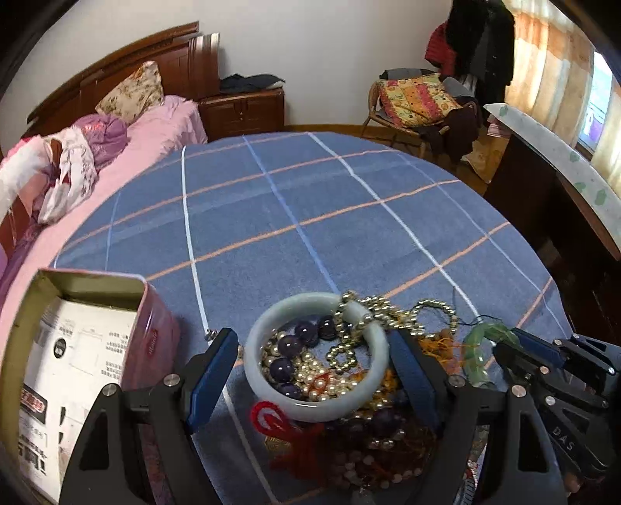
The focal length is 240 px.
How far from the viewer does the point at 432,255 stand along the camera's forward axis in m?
0.188

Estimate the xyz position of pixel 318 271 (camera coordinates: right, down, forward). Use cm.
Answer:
(0.4, 0.2, 17.3)

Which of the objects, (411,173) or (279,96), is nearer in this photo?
(411,173)

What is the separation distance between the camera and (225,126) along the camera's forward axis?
1.222 meters

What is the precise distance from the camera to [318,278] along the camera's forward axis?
6.68 inches

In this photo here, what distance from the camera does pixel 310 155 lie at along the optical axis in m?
0.271

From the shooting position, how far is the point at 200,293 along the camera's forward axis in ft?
0.510

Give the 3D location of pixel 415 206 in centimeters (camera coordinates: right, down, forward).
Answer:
(10.6, -6.4, 22.6)

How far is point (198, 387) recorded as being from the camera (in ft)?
0.221

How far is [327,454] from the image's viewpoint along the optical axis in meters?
0.090

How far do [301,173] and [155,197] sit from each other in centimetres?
16.4

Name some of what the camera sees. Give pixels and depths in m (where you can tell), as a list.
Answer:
- gold bead chain [345, 349]
- red knotted cord [287, 431]
- blue checked tablecloth [310, 217]: 0.206 m
- printed white box [73, 373]
- pale jade bangle [310, 408]
- open pink tin [151, 342]: 0.099 m

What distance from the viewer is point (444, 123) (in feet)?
2.892

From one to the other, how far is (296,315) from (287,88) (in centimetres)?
192.1

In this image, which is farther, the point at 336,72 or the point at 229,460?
the point at 336,72

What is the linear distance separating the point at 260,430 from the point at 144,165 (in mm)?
847

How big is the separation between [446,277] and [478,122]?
49.77 inches

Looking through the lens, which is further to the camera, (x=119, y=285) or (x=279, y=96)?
(x=279, y=96)
